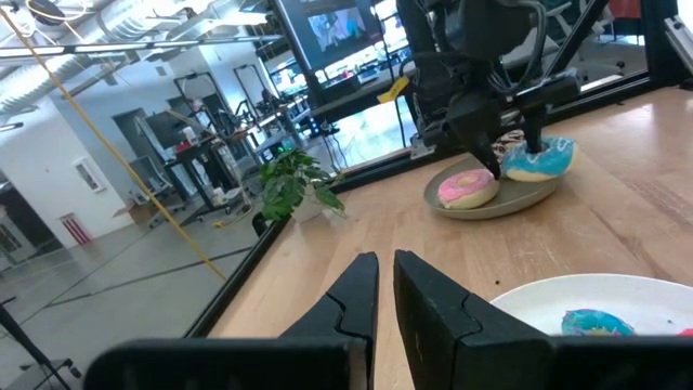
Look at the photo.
Prompt: If you trim the photo inward from its right edge, which gets cut off first, the pink donut or the leafy plant?
Response: the pink donut

Prompt: Suppose a caption reads 'the pink donut appears on the right side of the leafy plant'. Is the caption correct?
Response: yes

